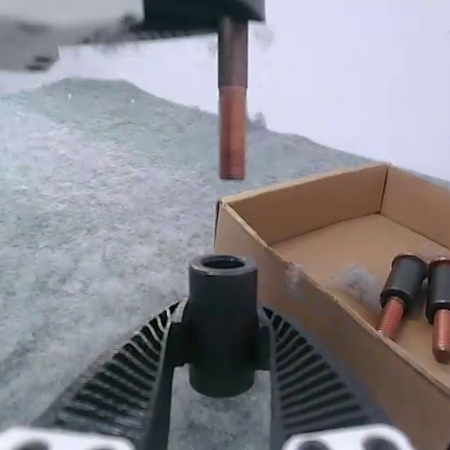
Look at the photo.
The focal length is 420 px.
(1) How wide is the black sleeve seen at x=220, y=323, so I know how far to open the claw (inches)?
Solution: About 0.8 inches, judging by the image.
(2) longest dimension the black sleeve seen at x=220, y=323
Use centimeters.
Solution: Looks like 3.8 centimeters.
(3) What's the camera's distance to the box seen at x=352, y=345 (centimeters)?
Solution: I'd say 16.3 centimeters.
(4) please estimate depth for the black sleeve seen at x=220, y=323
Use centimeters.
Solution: I'd say 10.9 centimeters.
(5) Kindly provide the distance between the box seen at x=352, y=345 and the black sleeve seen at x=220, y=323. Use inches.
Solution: Looks like 2.9 inches.
